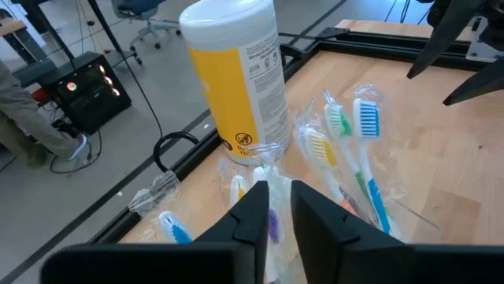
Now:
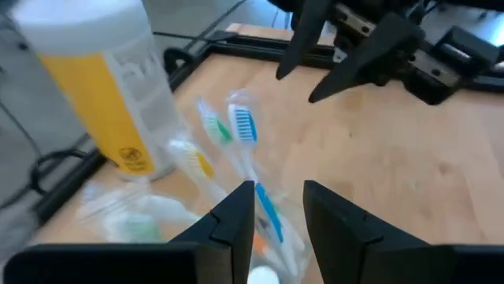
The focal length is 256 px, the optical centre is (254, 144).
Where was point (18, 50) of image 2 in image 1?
[155, 49]
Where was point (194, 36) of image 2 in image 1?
[296, 34]
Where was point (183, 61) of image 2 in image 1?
[291, 58]
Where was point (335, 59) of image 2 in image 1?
[468, 56]
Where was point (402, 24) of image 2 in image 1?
moved
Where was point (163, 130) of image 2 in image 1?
[274, 120]
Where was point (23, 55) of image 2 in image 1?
[157, 53]
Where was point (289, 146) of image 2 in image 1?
[399, 150]
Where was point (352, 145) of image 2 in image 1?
[484, 158]
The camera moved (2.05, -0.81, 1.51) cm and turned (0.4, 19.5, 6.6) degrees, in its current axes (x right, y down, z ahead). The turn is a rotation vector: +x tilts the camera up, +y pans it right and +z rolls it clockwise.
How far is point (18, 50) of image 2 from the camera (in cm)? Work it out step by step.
Same point in image 1: (155, 49)
Lens distortion: small
Without the rotation = (155, 49) rotated by (-0.4, -19.5, -6.6) degrees = (21, 49)
Shift in x = 21 - 18 = 3 px, too small to triangulate
Depth by eye: about 252.8 cm
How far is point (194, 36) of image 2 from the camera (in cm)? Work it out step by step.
Same point in image 1: (296, 34)
Lens distortion: small
Without the rotation = (296, 34) rotated by (-0.4, -19.5, -6.6) degrees = (195, 36)
Shift in x = 195 - 194 = 1 px, too small to triangulate
Depth by eye: about 268.2 cm
